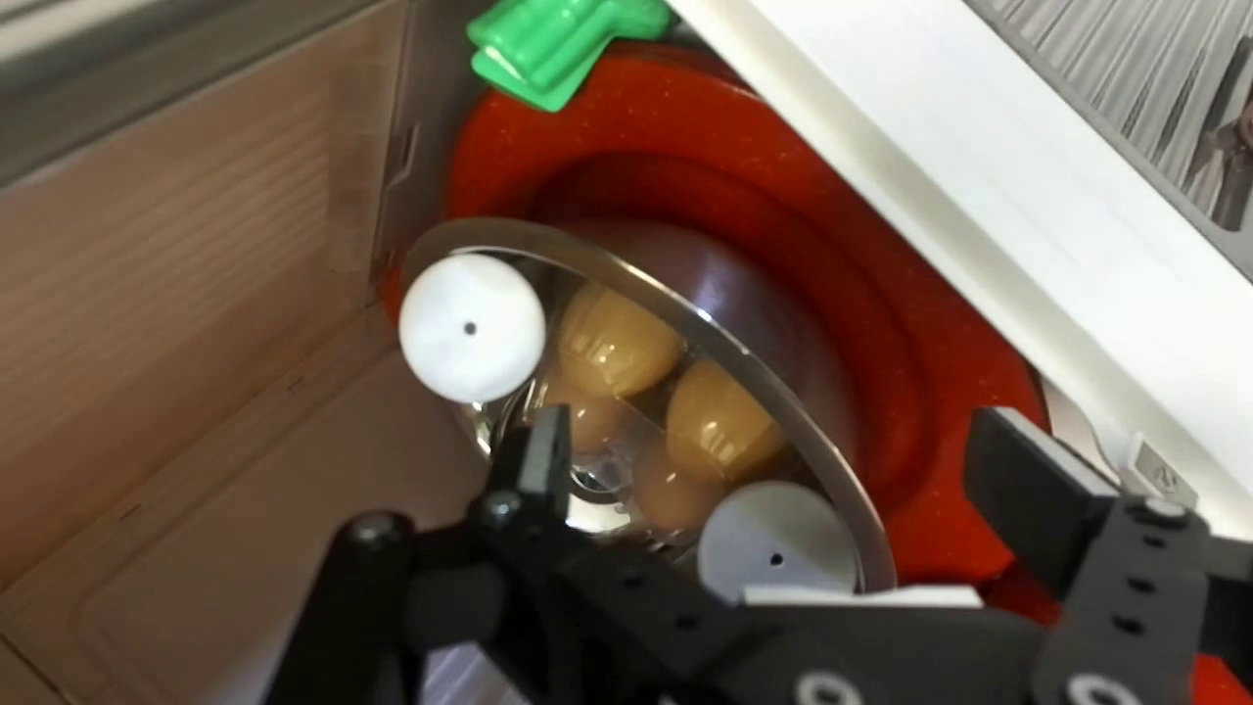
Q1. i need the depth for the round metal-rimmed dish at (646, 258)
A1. Approximately 7.7 inches.

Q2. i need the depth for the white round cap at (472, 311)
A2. Approximately 8.4 inches.

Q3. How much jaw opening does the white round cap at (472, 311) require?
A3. Approximately 1.7 inches.

